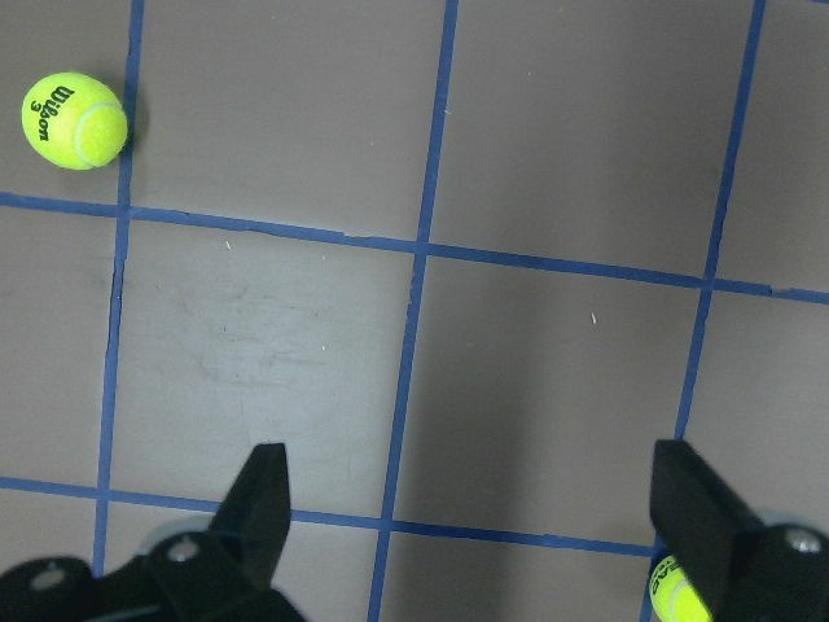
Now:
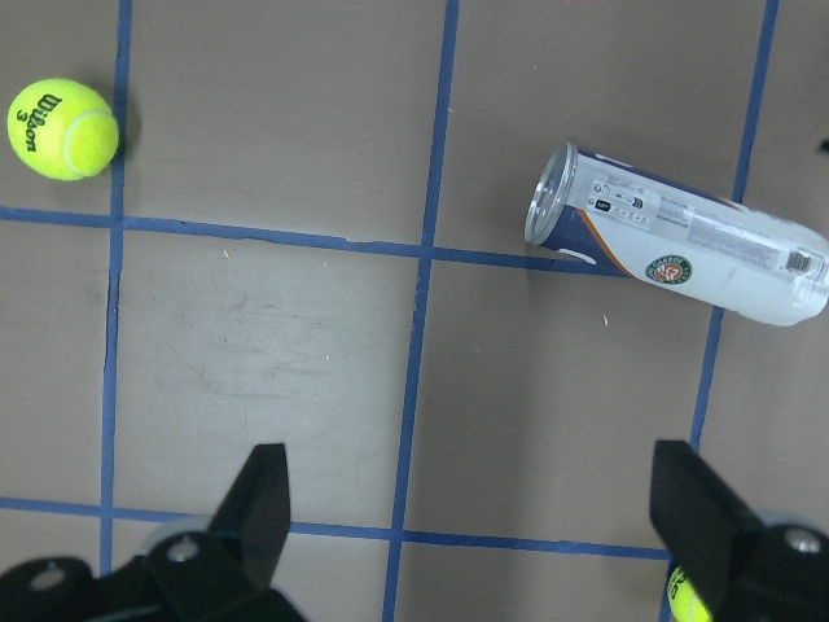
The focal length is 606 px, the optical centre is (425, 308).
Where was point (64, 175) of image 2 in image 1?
[74, 164]
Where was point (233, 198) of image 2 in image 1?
[236, 192]
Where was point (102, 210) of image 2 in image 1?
[110, 200]
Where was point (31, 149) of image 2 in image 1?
[44, 138]
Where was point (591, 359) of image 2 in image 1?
[579, 357]
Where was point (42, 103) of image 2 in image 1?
[55, 94]
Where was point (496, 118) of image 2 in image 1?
[492, 121]
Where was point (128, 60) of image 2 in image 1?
[140, 56]
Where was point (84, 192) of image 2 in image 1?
[93, 182]
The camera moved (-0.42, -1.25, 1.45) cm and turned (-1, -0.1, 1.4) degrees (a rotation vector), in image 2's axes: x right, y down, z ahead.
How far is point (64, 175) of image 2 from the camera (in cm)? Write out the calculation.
In image 1: (74, 164)
Lens distortion: small
Corrected for the turn = (74, 164) rotated by (1, 0.1, -1.4) degrees = (70, 162)
Shift in y = 162 - 175 = -13 px
Pixels from centre = 162 - 308 = -146 px
Depth = (focal length * move down - pixels from centre * move ahead) / shift = (606 * (-1.25) - (-146) * 1.45) / (-13) = (-757.5 - (-211.7)) / (-13) = -545.8 / (-13) = 42.0 cm
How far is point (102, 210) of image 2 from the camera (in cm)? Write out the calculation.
In image 1: (110, 200)
Lens distortion: small
Corrected for the turn = (110, 200) rotated by (1, 0.1, -1.4) degrees = (108, 197)
Shift in y = 197 - 210 = -13 px
Pixels from centre = 197 - 308 = -111 px
Depth = (focal length * move down - pixels from centre * move ahead) / shift = (606 * (-1.25) - (-111) * 1.45) / (-13) = (-757.5 - (-160.95)) / (-13) = -596.55 / (-13) = 45.9 cm
